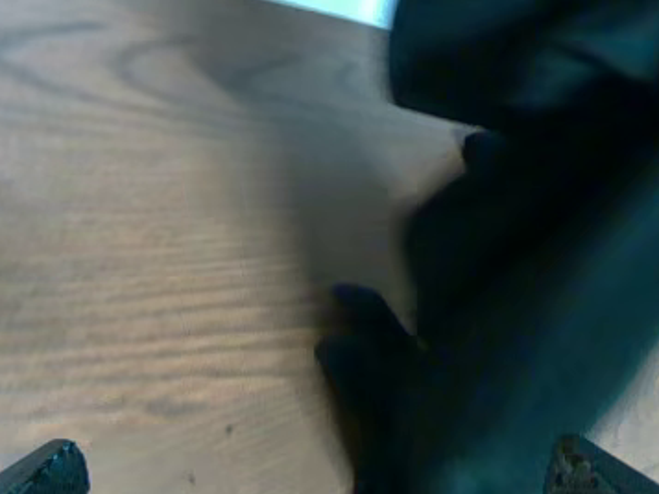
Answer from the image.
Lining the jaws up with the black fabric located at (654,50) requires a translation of 151mm right and 39mm up.
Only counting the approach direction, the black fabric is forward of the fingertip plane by 197mm.
